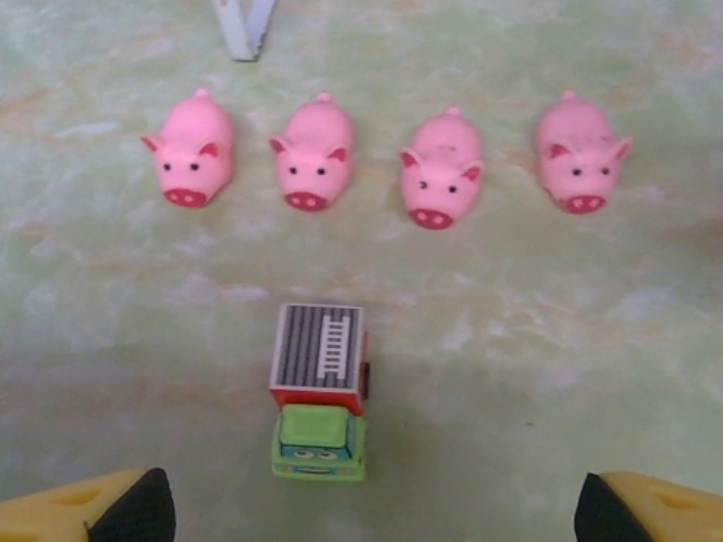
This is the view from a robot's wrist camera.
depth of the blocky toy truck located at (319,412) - 7 inches
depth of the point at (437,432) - 8 inches
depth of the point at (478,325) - 8 inches
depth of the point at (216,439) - 8 inches
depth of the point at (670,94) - 11 inches
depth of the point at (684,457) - 7 inches
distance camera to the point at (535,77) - 11 inches
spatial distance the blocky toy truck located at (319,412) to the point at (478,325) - 3 inches
